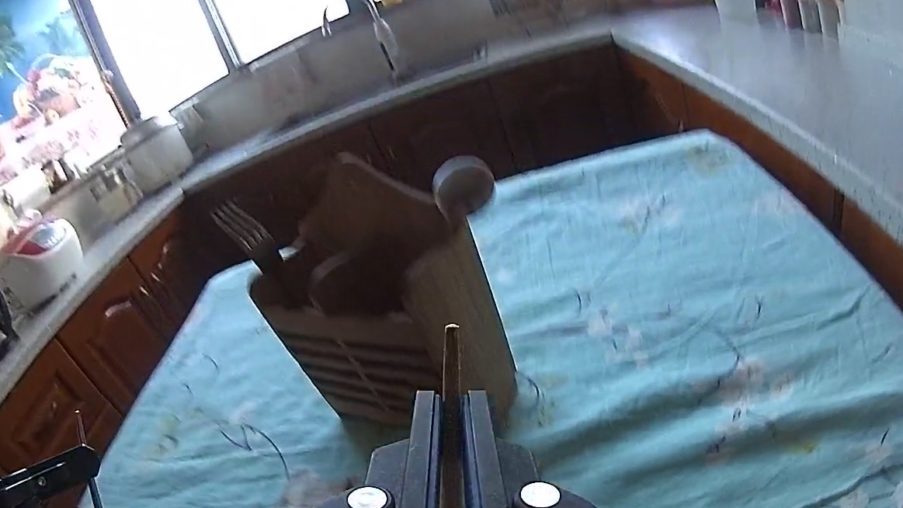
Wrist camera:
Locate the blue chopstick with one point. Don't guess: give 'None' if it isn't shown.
None

Where in the image can you see a spoon? Don't guess: give 'None' if it isn't shown.
(464, 187)

Locate the fork with one point. Don't guess: give 'None' if it isn't shown.
(249, 230)

How far from the camera would you say the grey counter at (785, 74) is? Don't guess: give 'None' if it isn't shown.
50.1 centimeters.

